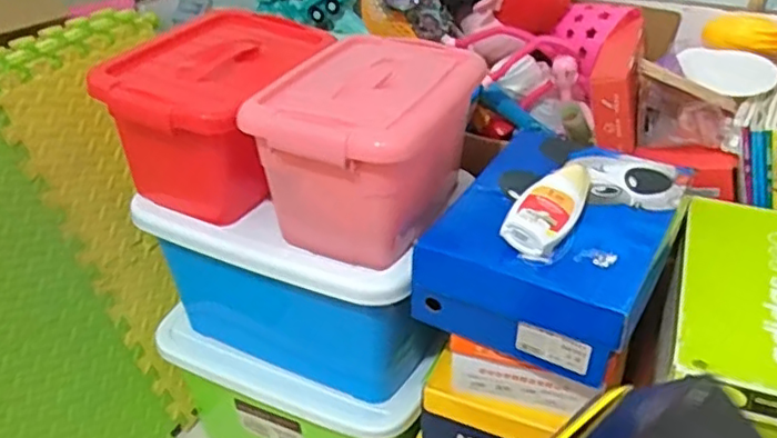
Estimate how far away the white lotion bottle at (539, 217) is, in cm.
69.2
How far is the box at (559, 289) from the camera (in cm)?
73.8
